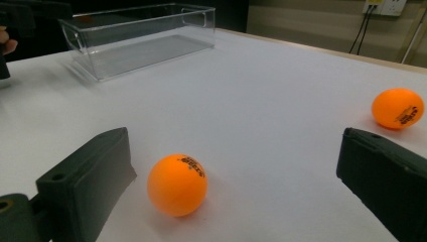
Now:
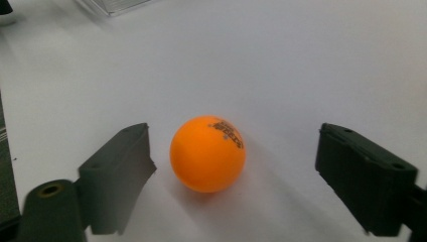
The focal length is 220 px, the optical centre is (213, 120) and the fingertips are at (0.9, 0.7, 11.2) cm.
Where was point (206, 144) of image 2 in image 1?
[174, 173]
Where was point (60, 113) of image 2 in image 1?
[48, 160]
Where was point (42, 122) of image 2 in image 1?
[30, 169]
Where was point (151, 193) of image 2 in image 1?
[127, 219]
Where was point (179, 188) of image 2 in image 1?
[153, 215]
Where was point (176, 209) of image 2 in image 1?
[149, 233]
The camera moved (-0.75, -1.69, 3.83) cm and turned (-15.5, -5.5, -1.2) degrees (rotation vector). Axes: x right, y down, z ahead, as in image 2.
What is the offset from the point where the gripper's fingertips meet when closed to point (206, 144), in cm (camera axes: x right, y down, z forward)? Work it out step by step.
Match in image 1: (174, 173)
Lens distortion: small
Corrected for the turn = (174, 173) rotated by (15.5, 5.5, 1.2) degrees = (196, 112)
Shift in y = 112 - 144 = -32 px
Pixels from centre = 112 - 120 = -8 px
Depth = (focal length * move down - pixels from centre * move ahead) / shift = (220 * (-1.69) - (-8) * 3.83) / (-32) = (-371.8 - (-30.64)) / (-32) = -341.16 / (-32) = 10.7 cm
Right of the camera = (x - centre x) * depth / focal length = (206 - 213) * 10.7 / 220 = -0.3 cm
Down from the camera = (y - centre y) * depth / focal length = (144 - 120) * 10.7 / 220 = 1.2 cm
Offset = (right, down, depth) - fingertips = (-0.3, 1.2, 10.7) - (0.9, 0.7, 11.2) = (-1.2, 0.5, -0.5) cm
Would the fingertips close on that exact spot? yes
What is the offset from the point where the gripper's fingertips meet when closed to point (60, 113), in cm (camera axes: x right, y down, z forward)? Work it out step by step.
Match in image 1: (48, 160)
Lens distortion: small
Corrected for the turn = (48, 160) rotated by (15.5, 5.5, 1.2) degrees = (80, 96)
Shift in x = 80 - 60 = 20 px
Pixels from centre = 80 - 213 = -133 px
Depth = (focal length * move right - pixels from centre * move ahead) / shift = (220 * (-0.75) - (-133) * 3.83) / 20 = (-165 - (-509.39)) / 20 = 344.39 / 20 = 17.2 cm
Right of the camera = (x - centre x) * depth / focal length = (60 - 213) * 17.2 / 220 = -12.0 cm
Down from the camera = (y - centre y) * depth / focal length = (113 - 120) * 17.2 / 220 = -0.5 cm
Offset = (right, down, depth) - fingertips = (-12.0, -0.5, 17.2) - (0.9, 0.7, 11.2) = (-12.9, -1.2, 6.0) cm
Would the fingertips close on that exact spot? no
